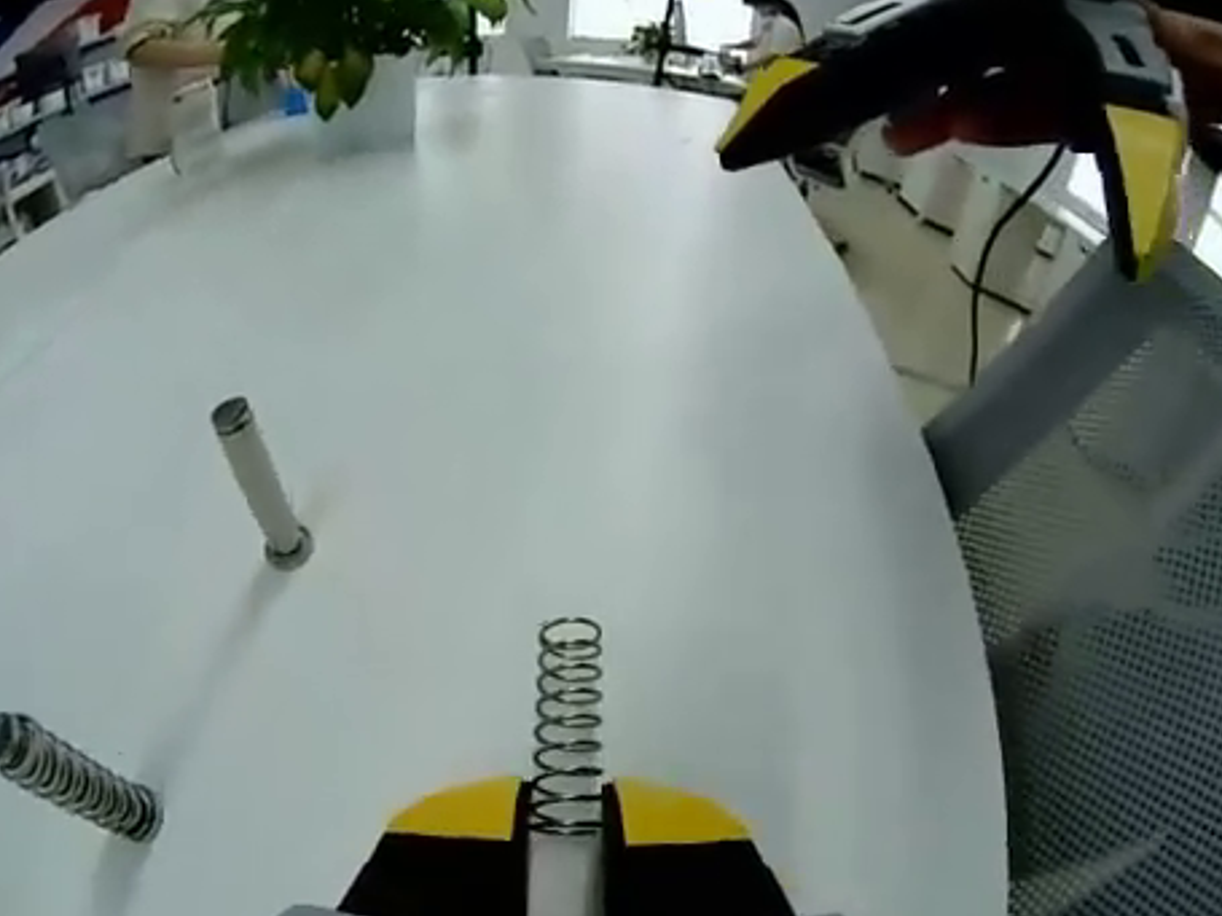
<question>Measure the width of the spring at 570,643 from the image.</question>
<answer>1.7 centimeters</answer>
